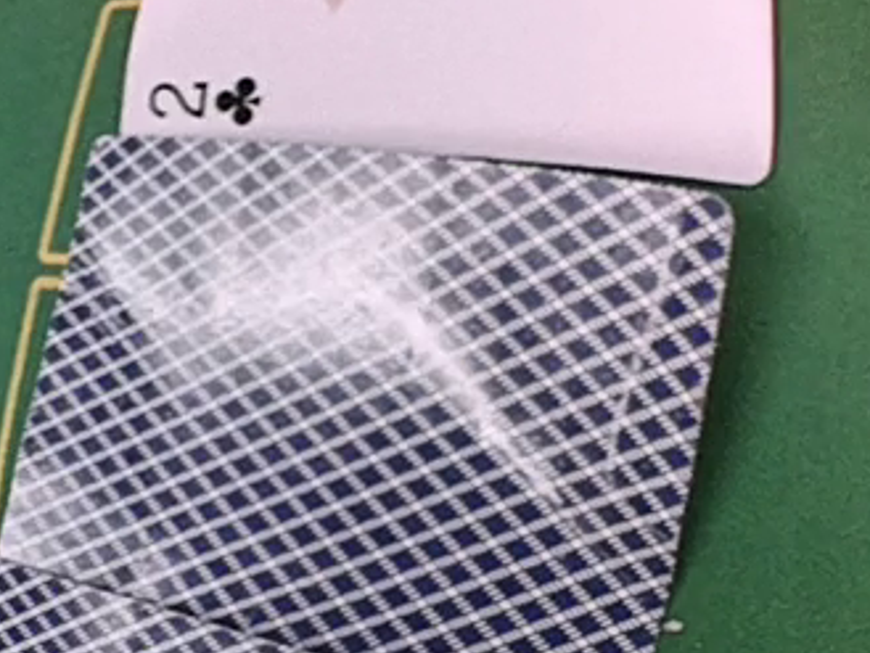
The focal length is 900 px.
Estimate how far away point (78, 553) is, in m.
0.11
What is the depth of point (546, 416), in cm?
9.5
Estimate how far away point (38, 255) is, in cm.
12.2
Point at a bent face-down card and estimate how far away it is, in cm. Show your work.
Position in the image: (366, 413)
Edges: (312, 652), (433, 156)
Apparent size = sqrt((433 - 312)^2 + (652 - 156)^2) = 511 px
Actual size: about 5.9 cm
Distance from the camera = focal length * actual size / apparent size = 900 * 5.9 / 511 = 10.4 cm
